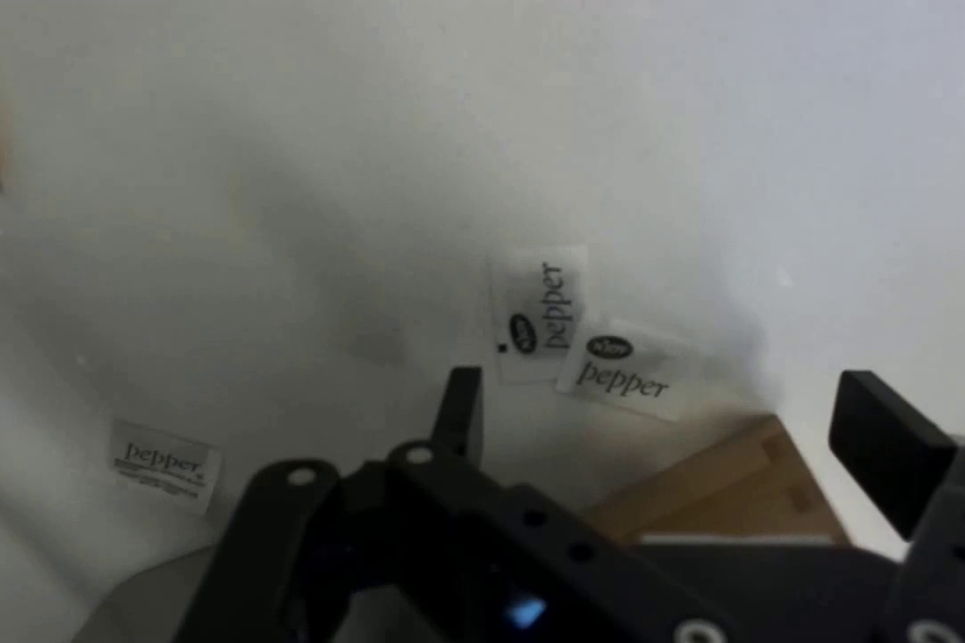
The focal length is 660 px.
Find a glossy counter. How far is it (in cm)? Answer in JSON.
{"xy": [760, 133], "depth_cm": 15.7}
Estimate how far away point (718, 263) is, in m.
0.171
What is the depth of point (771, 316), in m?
0.177
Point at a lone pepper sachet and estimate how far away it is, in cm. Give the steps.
Location: (166, 467)
Endpoints: (109, 452), (215, 483)
Size in the image = √((215 - 109)² + (483 - 452)²) = 110 px
Physical size ≈ 3.3 cm
Depth = focal length · physical size / size in the image = 660 · 3.3 / 110 = 19.8 cm
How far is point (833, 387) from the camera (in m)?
0.186
